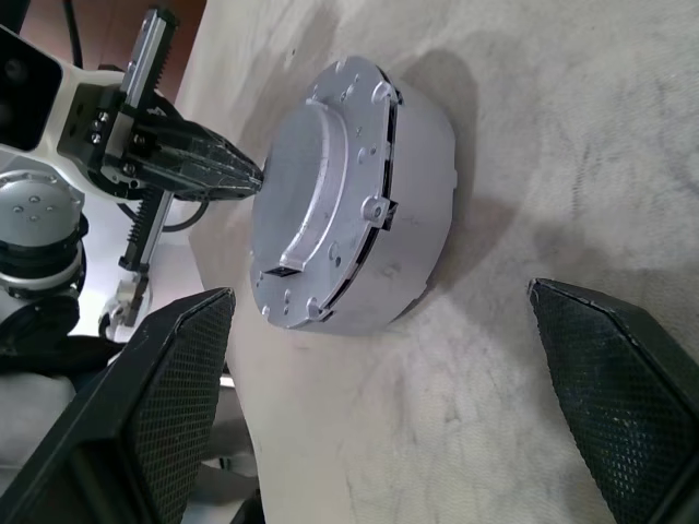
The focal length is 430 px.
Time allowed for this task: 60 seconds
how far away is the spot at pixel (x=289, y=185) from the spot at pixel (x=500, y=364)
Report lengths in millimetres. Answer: 83
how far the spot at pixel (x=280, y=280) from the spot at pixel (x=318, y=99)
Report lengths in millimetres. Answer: 65
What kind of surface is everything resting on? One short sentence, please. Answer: It is a pale, scuffed surface with dark smudges.
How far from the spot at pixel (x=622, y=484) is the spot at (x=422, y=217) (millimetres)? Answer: 70
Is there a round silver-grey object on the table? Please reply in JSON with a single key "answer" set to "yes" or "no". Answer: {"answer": "yes"}
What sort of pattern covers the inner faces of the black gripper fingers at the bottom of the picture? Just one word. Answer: Grid
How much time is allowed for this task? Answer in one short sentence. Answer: The task is allowed 60 seconds.
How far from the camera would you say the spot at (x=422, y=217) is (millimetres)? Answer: 114
